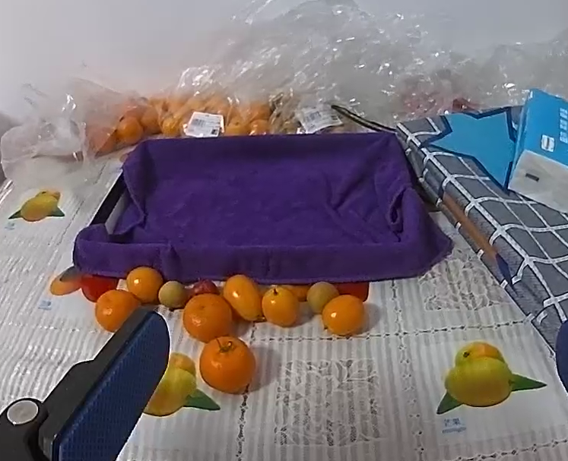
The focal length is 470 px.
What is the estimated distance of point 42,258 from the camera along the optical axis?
49.0 centimetres

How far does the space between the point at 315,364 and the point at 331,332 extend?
34 mm

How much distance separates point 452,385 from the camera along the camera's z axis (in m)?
0.326

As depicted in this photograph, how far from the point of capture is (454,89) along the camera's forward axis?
2.011ft

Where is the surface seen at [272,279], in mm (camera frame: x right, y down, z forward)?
(-11, 44, 424)

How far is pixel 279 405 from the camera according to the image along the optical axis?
0.332m

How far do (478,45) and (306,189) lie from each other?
0.367m

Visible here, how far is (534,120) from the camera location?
45.0cm

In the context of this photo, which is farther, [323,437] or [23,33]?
[23,33]

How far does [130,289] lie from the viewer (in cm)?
41.7

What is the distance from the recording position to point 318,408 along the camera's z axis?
326 millimetres

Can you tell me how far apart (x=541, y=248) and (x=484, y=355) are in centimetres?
11.5

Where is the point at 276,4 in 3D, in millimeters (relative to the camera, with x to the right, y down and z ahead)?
(-20, -327, 629)

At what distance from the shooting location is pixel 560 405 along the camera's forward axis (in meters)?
0.287

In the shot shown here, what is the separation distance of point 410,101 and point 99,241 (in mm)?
433

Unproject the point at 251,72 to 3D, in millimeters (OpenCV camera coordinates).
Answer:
(-52, -229, 659)

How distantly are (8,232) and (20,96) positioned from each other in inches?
14.05

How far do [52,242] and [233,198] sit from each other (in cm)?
22.7

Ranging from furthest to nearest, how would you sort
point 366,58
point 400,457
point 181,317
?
point 366,58, point 181,317, point 400,457

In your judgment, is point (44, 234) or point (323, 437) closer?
point (323, 437)

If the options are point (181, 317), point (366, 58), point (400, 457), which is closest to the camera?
point (400, 457)

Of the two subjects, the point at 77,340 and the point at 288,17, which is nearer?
the point at 77,340

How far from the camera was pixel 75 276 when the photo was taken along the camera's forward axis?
1.516 feet
